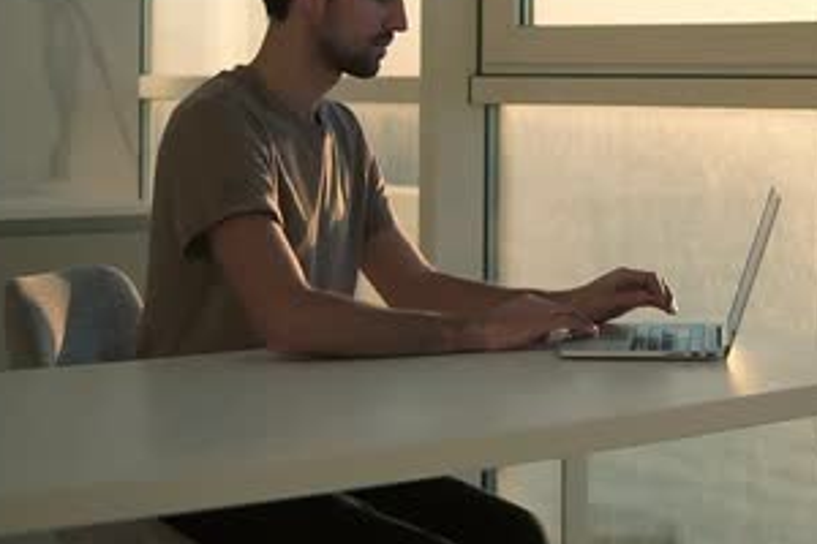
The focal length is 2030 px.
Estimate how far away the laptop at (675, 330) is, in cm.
263.1
